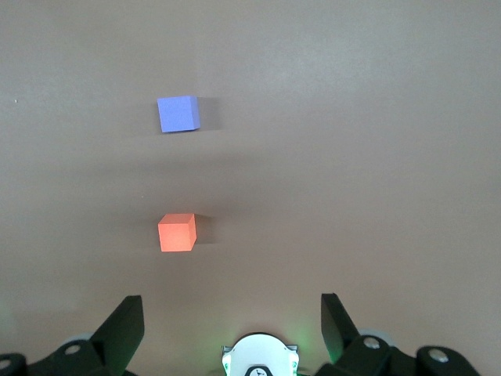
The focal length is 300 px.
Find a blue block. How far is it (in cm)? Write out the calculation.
Location: (178, 111)
Endpoints: (177, 97), (180, 131)
Size in pixels = √((180 - 177)² + (131 - 97)²) = 34 px
Real size ≈ 5.9 cm
Depth = focal length × real size / size in pixels = 300 × 5.9 / 34 = 52.1 cm
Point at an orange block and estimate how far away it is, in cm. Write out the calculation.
Location: (176, 227)
Endpoints: (176, 214), (178, 251)
Size in pixels = √((178 - 176)² + (251 - 214)²) = 37 px
Real size ≈ 7.6 cm
Depth = focal length × real size / size in pixels = 300 × 7.6 / 37 = 61.6 cm
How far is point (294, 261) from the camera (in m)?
0.676
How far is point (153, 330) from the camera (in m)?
0.740
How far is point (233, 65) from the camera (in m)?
0.572
